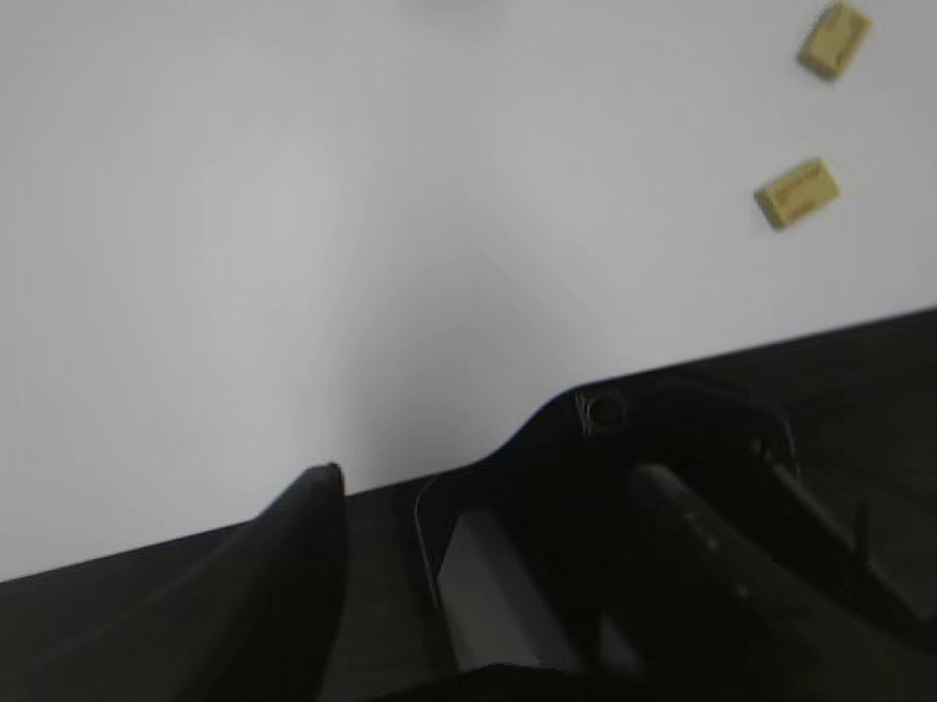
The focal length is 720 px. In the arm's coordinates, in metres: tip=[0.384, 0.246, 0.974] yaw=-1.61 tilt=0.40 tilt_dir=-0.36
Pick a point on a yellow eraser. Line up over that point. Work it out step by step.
Yellow eraser: at (801, 190)
Going straight down, the gripper lands at: (418, 410)
Gap right in the picture ≈ 0.173 m
Gap up in the picture ≈ 0.100 m
Picture right, in the arm's axes = (cos(yaw), sin(yaw)) = (cos(-1.61), sin(-1.61)) = (-0.039, -0.999)
Picture up, in the arm's axes = (-sin(yaw), cos(yaw)) = (0.999, -0.039)
Move = gap right * picture right + gap up * picture up = 0.173 * (-0.039, -0.999) + 0.100 * (0.999, -0.039) = (0.093, -0.177) m
Goal = tip + move = (0.384, 0.246) + (0.093, -0.177) = (0.477, 0.069) m
Length of the move = sqrt(0.093^2 + (-0.177)^2) = 0.200 m
Lined up already (within 0.02 m)? 0.200 >= 0.02, so no
